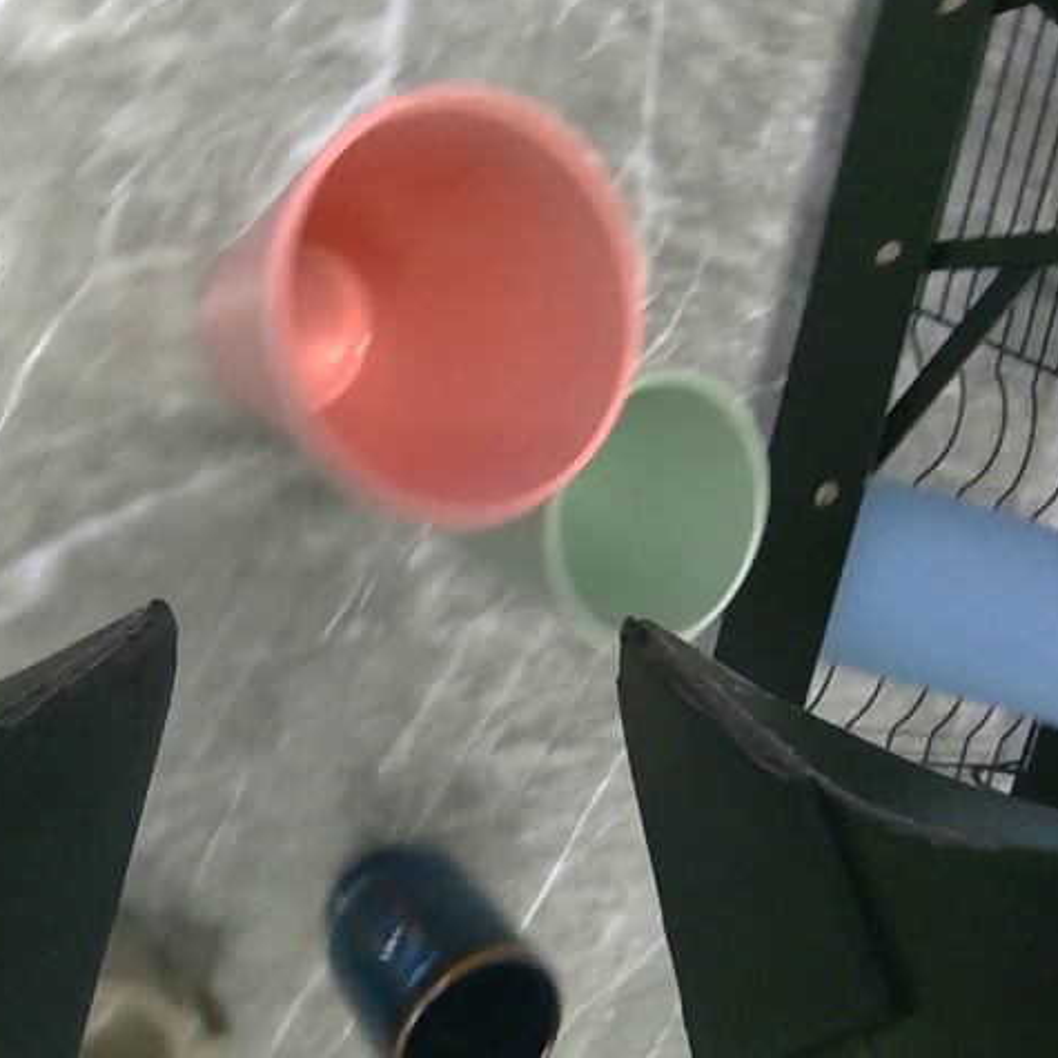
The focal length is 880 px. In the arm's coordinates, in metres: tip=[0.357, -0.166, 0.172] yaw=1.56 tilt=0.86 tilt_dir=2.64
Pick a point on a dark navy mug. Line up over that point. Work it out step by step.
Dark navy mug: at (435, 970)
Spot straight below the gripper: (184, 515)
Offset right in the picture ≈ 0.057 m
Offset up in the picture ≈ -0.138 m
Picture right, in the arm's axes = (cos(yaw), sin(yaw)) = (cos(1.56), sin(1.56)) = (0.011, 1.000)
Picture up, in the arm's axes = (-sin(yaw), cos(yaw)) = (-1.000, 0.011)
Move = offset right × picture right + offset up × picture up = 0.057 × (0.011, 1.000) + (-0.138) × (-1.000, 0.011) = (0.139, 0.055) m
New position = tip + move = (0.357, -0.166) + (0.139, 0.055) = (0.496, -0.111) m
Length of the move = √(0.139² + 0.055²) = 0.149 m
Lined up before moving (within 0.02 m)? 0.149 ≥ 0.02, so no
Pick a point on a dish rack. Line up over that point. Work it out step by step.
Dish rack: at (970, 346)
Spot straight below the gripper: (184, 515)
Offset right in the picture ≈ 0.253 m
Offset up in the picture ≈ 0.061 m
Picture right, in the arm's axes = (cos(yaw), sin(yaw)) = (cos(1.56), sin(1.56)) = (0.011, 1.000)
Picture up, in the arm's axes = (-sin(yaw), cos(yaw)) = (-1.000, 0.011)
Move = offset right × picture right + offset up × picture up = 0.253 × (0.011, 1.000) + 0.061 × (-1.000, 0.011) = (-0.058, 0.254) m
New position = tip + move = (0.357, -0.166) + (-0.058, 0.254) = (0.299, 0.088) m
Length of the move = √((-0.058)² + 0.254²) = 0.261 m
Lined up before moving (within 0.02 m)? 0.261 ≥ 0.02, so no
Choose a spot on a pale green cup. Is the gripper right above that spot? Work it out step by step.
Pale green cup: at (651, 535)
Spot straight below the gripper: (184, 515)
Offset right in the picture ≈ 0.129 m
Offset up in the picture ≈ -0.003 m
Picture right, in the arm's axes = (cos(yaw), sin(yaw)) = (cos(1.56), sin(1.56)) = (0.011, 1.000)
Picture up, in the arm's axes = (-sin(yaw), cos(yaw)) = (-1.000, 0.011)
Move = offset right × picture right + offset up × picture up = 0.129 × (0.011, 1.000) + (-0.003) × (-1.000, 0.011) = (0.004, 0.129) m
New position = tip + move = (0.357, -0.166) + (0.004, 0.129) = (0.361, -0.037) m
Length of the move = √(0.004² + 0.129²) = 0.129 m
Lined up (within 0.02 m)? 0.129 ≥ 0.02, so no
